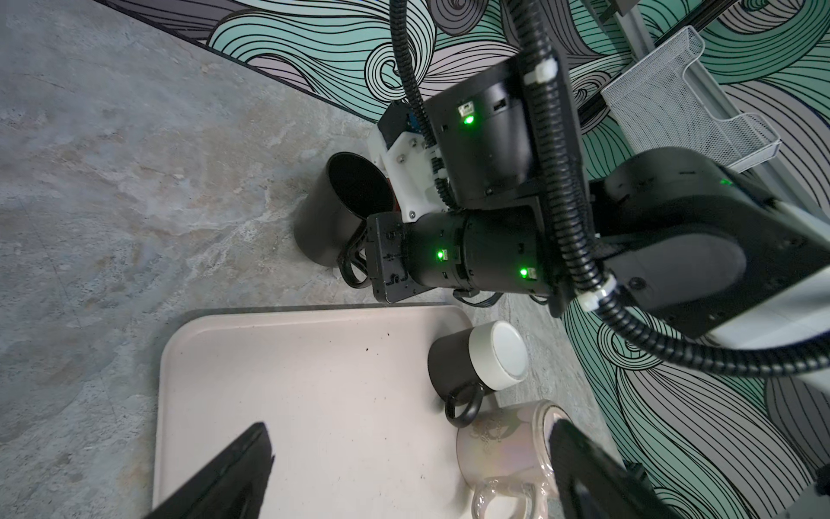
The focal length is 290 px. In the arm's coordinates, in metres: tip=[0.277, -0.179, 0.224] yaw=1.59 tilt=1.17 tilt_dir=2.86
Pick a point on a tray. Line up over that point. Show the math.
Tray: at (314, 382)
Going straight down, the gripper lands at: (254, 469)
Gap right in the image ≈ 0.037 m
Gap up in the image ≈ 0.069 m
Image right, in the arm's axes = (cos(yaw), sin(yaw)) = (cos(1.59), sin(1.59)) = (-0.019, 1.000)
Image up, in the arm's axes = (-sin(yaw), cos(yaw)) = (-1.000, -0.019)
Move = gap right × image right + gap up × image up = 0.037 × (-0.019, 1.000) + 0.069 × (-1.000, -0.019) = (-0.070, 0.036) m
Target = tip + move = (0.277, -0.179) + (-0.070, 0.036) = (0.207, -0.143) m
Distance to move = √((-0.070)² + 0.036²) = 0.079 m
Already lined up (within 0.02 m)? 0.079 ≥ 0.02, so no
